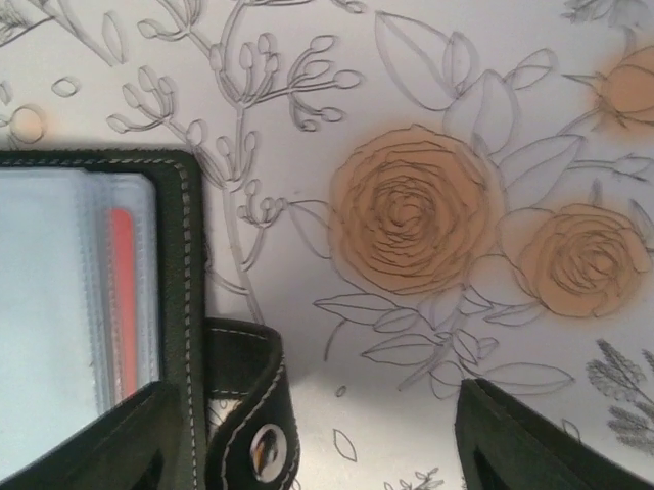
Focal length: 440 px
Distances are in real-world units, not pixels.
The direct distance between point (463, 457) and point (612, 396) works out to 39 mm.
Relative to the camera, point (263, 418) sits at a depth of 87 mm.
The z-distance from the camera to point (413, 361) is 107 mm.
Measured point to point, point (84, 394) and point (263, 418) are 58 mm apart.
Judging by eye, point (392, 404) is 109 mm from the camera.
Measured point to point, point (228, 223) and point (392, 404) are 61 mm apart.
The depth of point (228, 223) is 106 mm.
